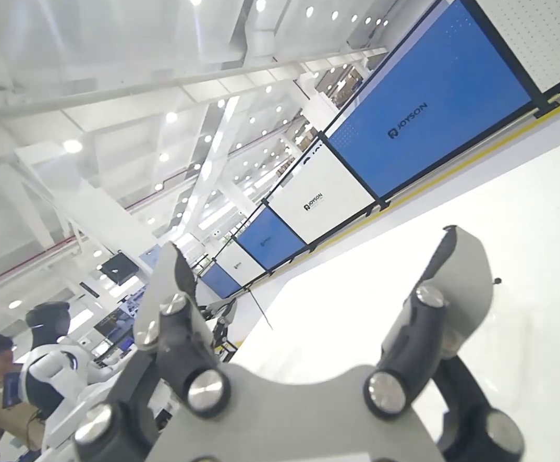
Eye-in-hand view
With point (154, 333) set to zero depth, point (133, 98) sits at 3.94 m.
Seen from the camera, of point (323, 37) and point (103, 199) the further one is point (323, 37).
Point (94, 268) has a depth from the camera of 5.26 m.
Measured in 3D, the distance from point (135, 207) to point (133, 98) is 2.40 m.
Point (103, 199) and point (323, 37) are 5.64 m apart.
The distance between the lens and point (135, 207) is 5.59 m.
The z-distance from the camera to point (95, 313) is 4.97 m.
